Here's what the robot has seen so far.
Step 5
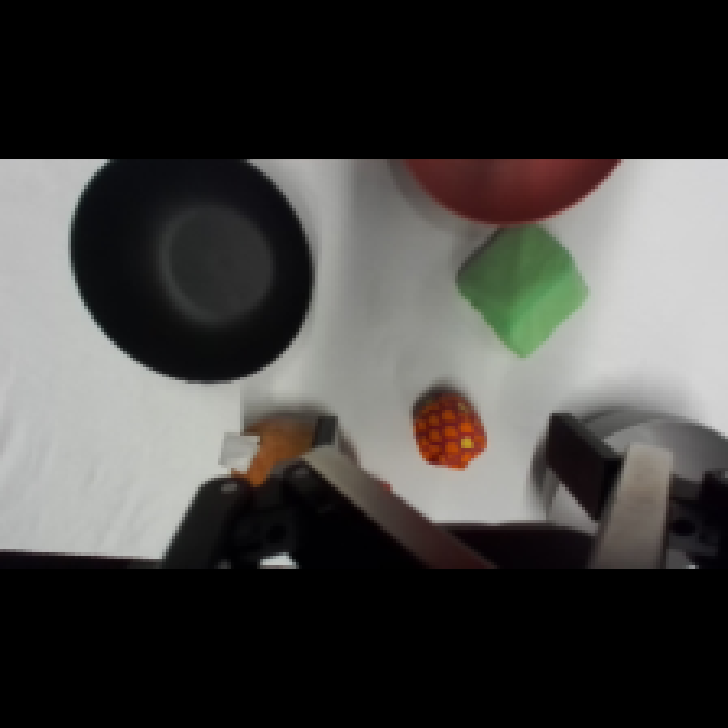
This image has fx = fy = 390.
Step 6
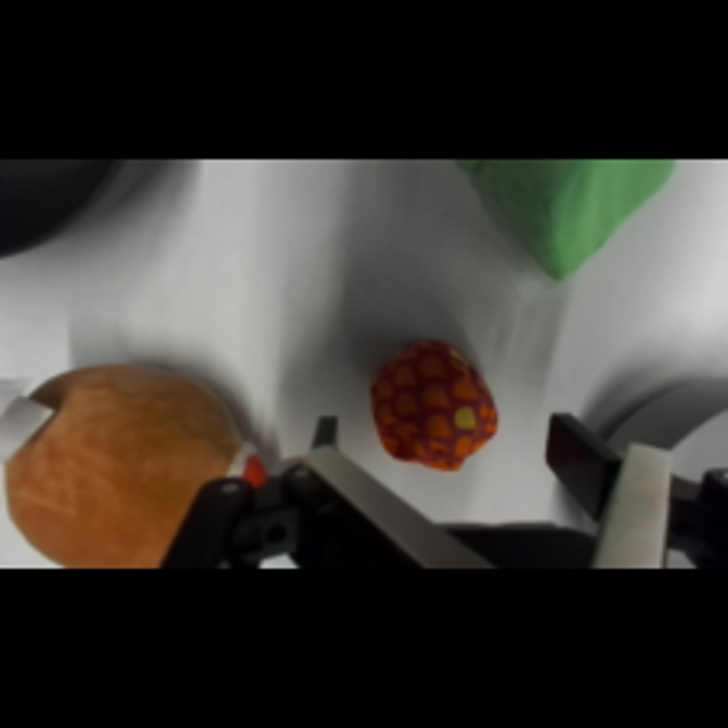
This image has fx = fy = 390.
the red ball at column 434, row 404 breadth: 61 millimeters
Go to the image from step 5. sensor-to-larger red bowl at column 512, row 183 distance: 326 millimeters
